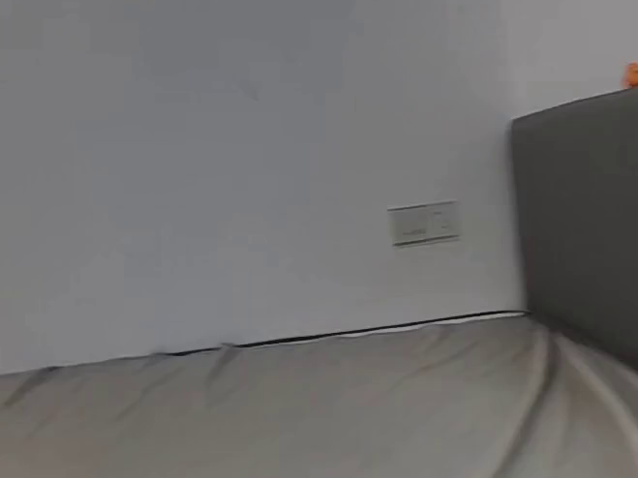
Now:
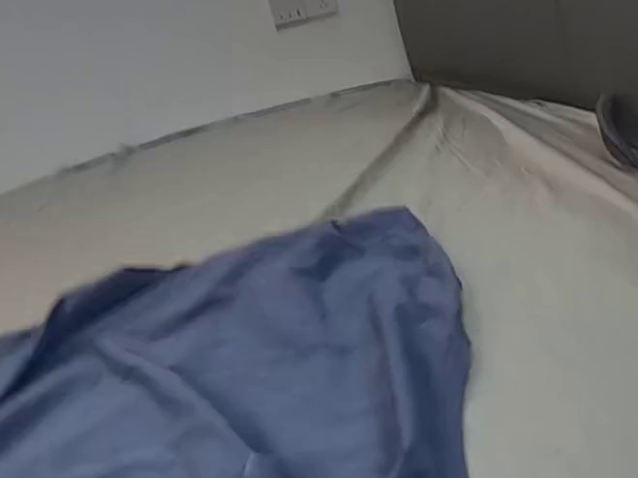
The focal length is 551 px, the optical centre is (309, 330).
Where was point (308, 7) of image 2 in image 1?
[429, 227]
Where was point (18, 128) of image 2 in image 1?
[121, 302]
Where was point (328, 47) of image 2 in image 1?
[445, 271]
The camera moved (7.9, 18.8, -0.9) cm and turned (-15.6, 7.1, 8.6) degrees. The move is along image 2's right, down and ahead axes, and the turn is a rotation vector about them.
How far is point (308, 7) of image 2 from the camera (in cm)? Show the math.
Same point in image 1: (429, 227)
Lens distortion: too large to triangulate
Depth by eye ≈ 130.1 cm
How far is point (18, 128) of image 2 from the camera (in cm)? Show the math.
Same point in image 1: (121, 302)
Lens distortion: too large to triangulate
Depth by eye ≈ 126.9 cm
